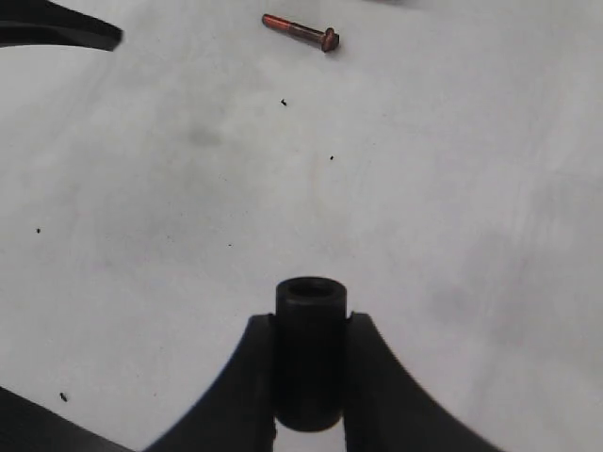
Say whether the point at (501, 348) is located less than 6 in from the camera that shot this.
no

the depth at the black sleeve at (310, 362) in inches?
Somewhere near 4.2 in.

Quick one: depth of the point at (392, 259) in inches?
It's roughly 14.0 in from the lens.

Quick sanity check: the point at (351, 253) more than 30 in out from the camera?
no

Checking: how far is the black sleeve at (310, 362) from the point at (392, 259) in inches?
I'd say 10.2 in.

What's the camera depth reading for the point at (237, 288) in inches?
The point at (237, 288) sits about 14.3 in away.

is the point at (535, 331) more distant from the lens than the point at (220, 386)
yes

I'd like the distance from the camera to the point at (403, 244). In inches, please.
Approximately 14.1 in.

